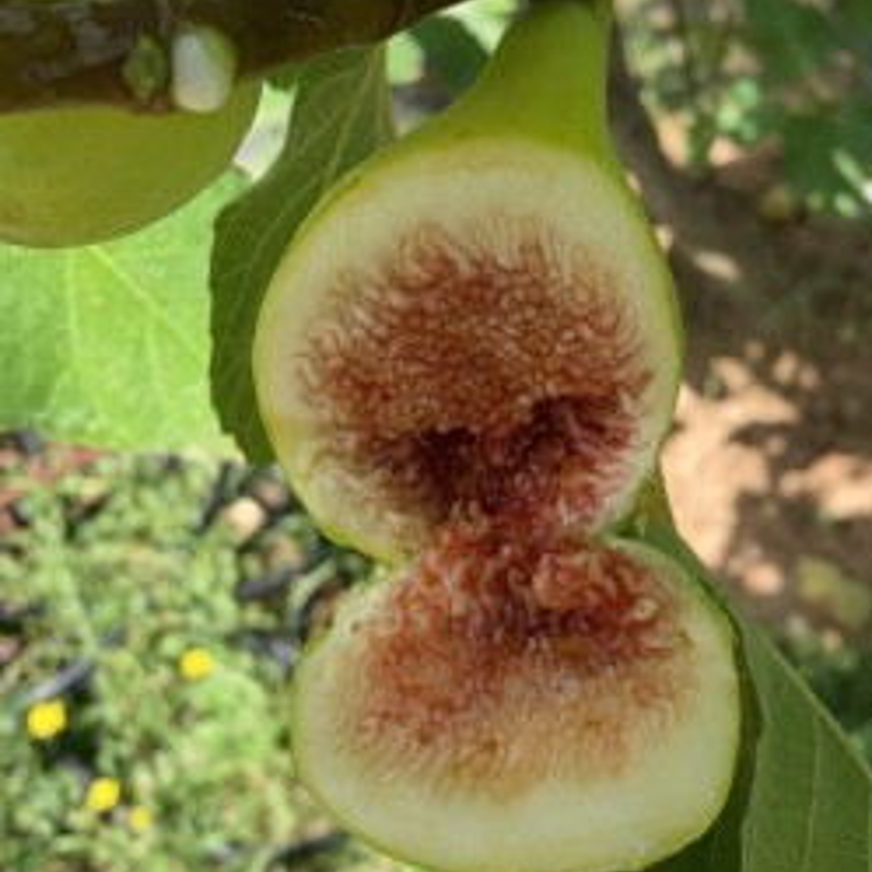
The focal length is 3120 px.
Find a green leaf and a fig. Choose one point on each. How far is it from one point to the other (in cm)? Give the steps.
Green leaf: pixel (281, 211), depth ≈ 38.1 cm
Fig: pixel (495, 488), depth ≈ 34.7 cm
Difference across the image ≈ 4.3 cm
Depth difference = 38.1 − 34.7 = 3.4 cm
Total distance = √(difference across the image² + depth difference²) = √(4.3² + 3.4²) = 5.5 cm
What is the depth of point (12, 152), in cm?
26.9
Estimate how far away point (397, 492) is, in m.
0.332
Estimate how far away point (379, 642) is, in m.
0.335
